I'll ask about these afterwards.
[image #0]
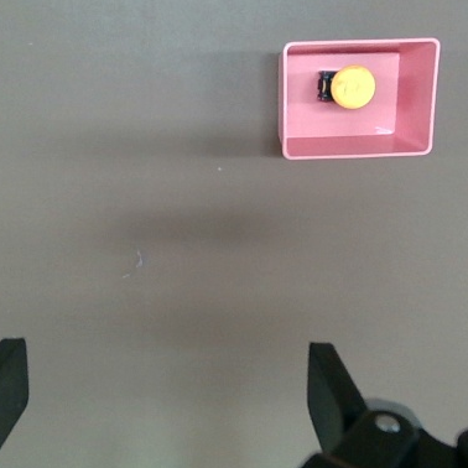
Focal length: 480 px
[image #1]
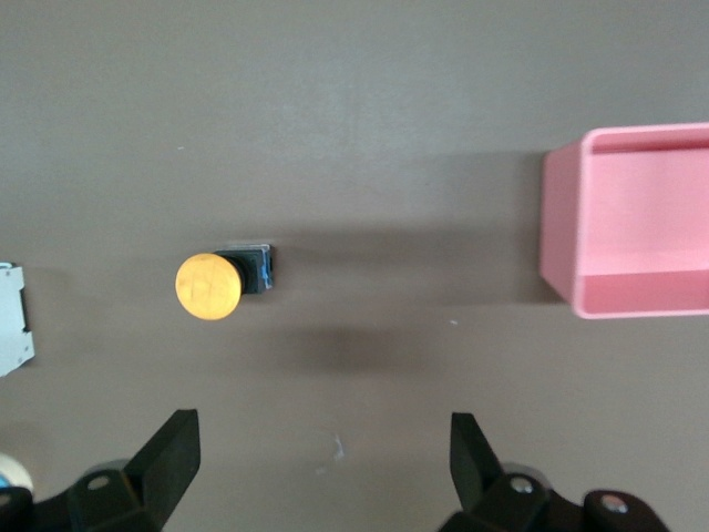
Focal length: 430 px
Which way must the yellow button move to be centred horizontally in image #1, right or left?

Right.

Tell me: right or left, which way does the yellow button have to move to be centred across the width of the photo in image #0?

Left.

